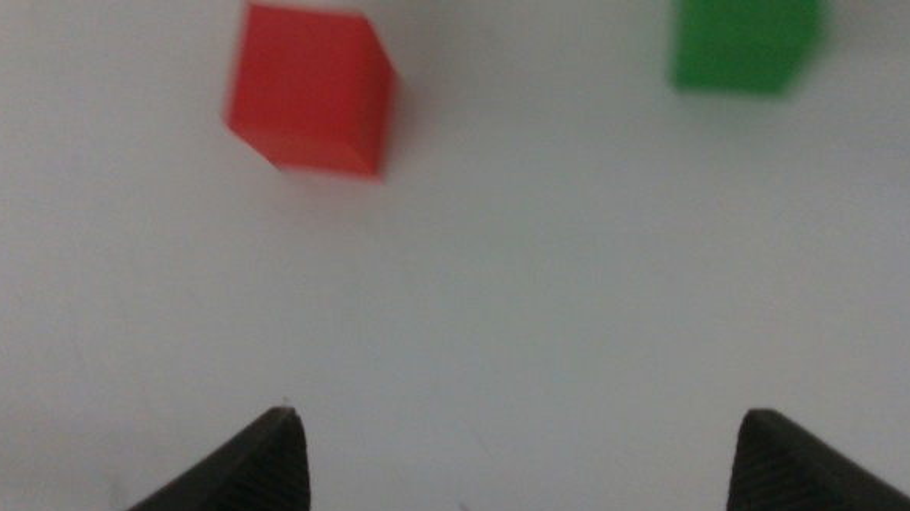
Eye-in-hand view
**Question:** Answer right or left: where is the green cube at 748,39 relative to the red cube at 315,77 in the photo?
Options: left | right
**Answer:** right

**Question:** up or down in the image to move the gripper away from the red cube at 315,77?
Options: up | down
**Answer:** down

**Question:** Would the gripper's fingertips pass the green cube at 748,39 on a forward move of 0.099 m?
Options: Yes | No
**Answer:** No

**Question:** Is 0.08 m of forward travel enough to carry the fingertips beyond the point where they line up with the red cube at 315,77?
Options: No | Yes
**Answer:** No

